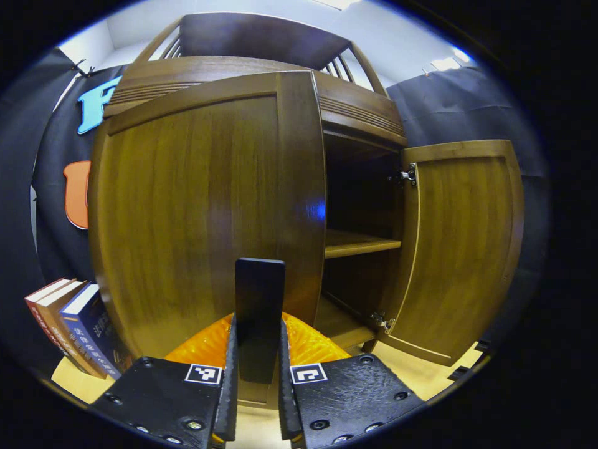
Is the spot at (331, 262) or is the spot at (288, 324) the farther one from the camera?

the spot at (331, 262)

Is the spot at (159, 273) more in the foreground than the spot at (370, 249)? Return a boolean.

true

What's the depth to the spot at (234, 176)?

approx. 5.9 inches

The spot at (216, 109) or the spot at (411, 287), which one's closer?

the spot at (216, 109)

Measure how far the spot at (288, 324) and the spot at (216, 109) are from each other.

approx. 8.0 inches

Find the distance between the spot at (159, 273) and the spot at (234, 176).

approx. 5.2 inches

